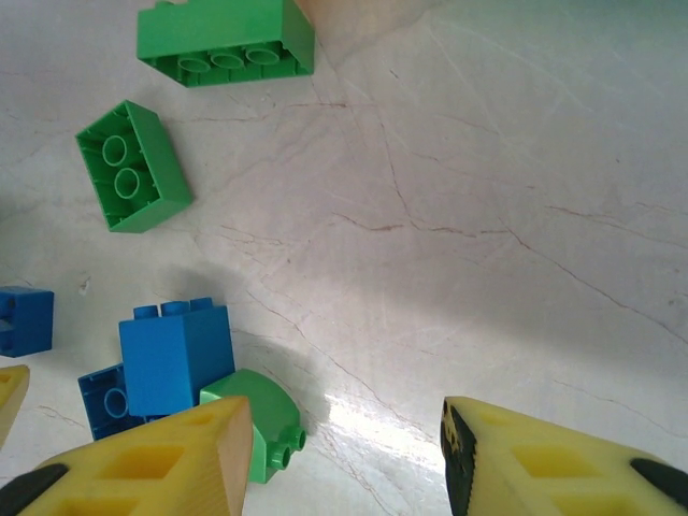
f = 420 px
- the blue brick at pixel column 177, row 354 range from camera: 162 mm.
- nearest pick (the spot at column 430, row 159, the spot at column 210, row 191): The spot at column 430, row 159.
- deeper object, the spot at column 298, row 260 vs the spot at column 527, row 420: The spot at column 298, row 260.
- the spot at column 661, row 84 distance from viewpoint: 140 mm.
